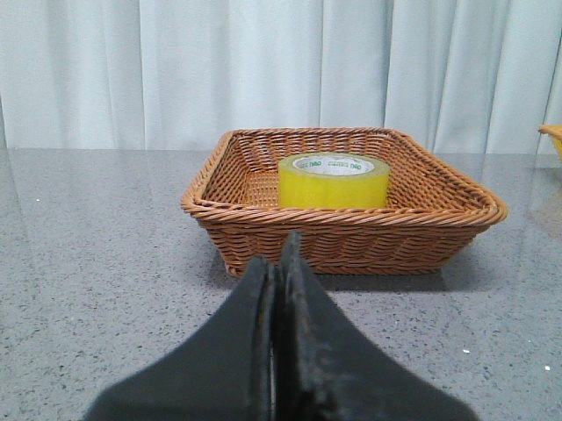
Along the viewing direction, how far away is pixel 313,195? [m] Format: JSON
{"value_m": 0.394}
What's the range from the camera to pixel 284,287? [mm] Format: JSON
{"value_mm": 107}
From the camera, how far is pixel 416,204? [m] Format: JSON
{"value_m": 0.435}
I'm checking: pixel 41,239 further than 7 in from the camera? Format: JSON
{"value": true}
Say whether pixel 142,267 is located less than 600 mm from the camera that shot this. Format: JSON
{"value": true}
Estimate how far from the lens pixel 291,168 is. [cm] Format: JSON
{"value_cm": 41.8}
